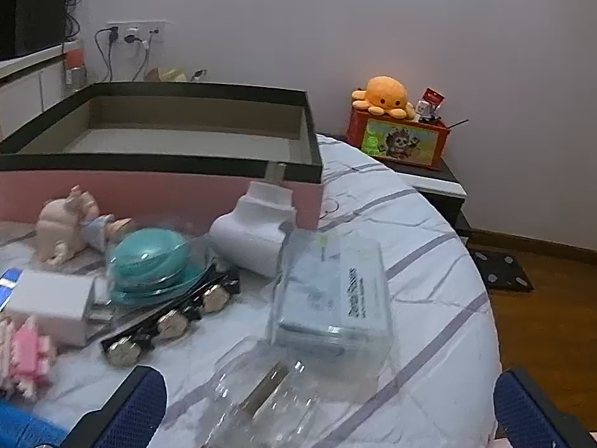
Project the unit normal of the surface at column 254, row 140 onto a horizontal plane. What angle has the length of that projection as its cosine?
About 88 deg
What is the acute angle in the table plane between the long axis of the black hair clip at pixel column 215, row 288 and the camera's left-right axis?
About 52 deg
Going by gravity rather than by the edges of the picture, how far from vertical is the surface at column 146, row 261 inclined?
About 75 deg
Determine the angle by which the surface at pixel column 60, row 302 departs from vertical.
About 83 deg
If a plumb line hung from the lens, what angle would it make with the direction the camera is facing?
About 58 deg
